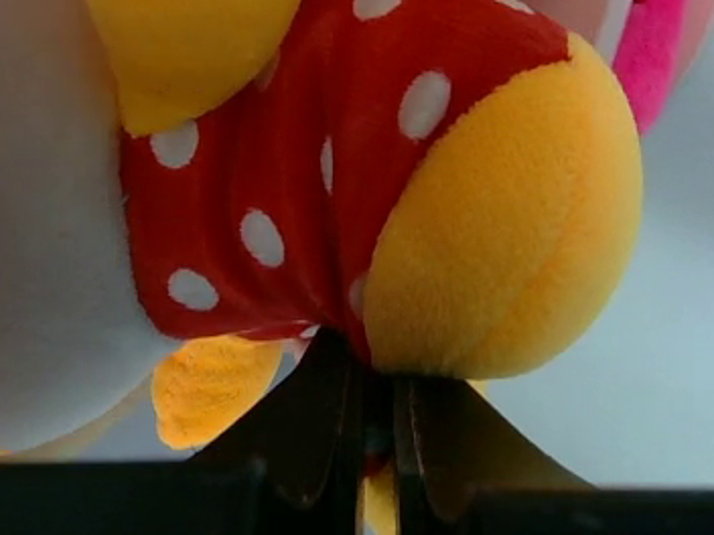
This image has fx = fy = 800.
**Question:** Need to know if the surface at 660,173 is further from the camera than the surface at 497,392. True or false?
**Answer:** false

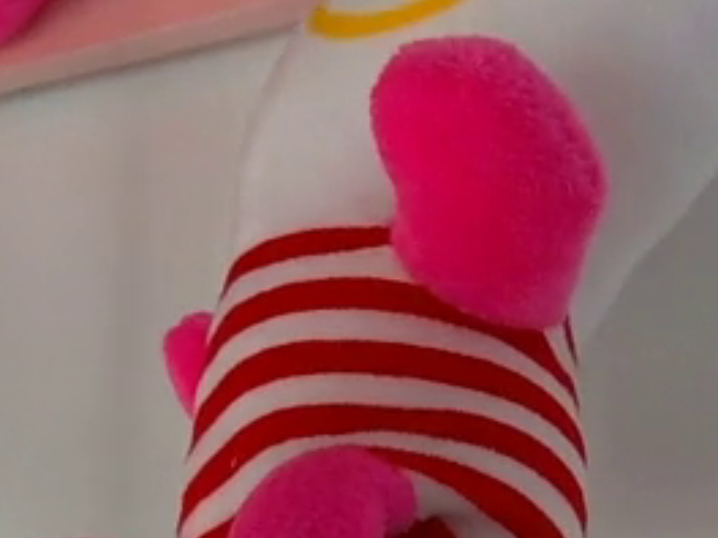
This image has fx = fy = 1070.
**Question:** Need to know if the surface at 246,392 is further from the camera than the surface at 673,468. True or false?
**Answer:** false

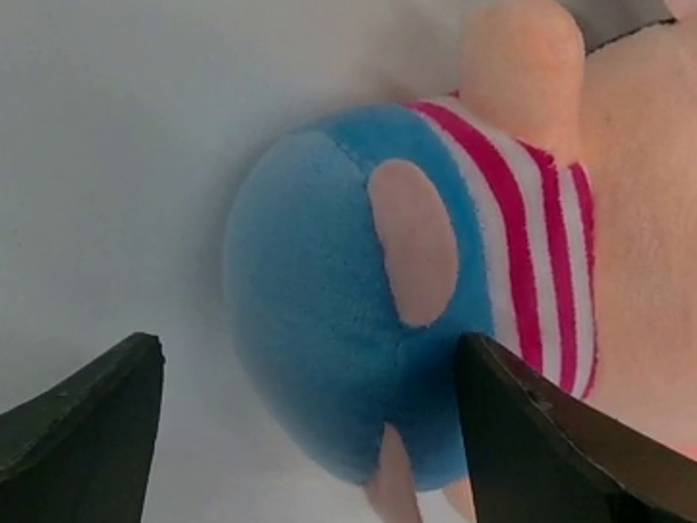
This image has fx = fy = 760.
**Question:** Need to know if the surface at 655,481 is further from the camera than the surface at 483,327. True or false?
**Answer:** false

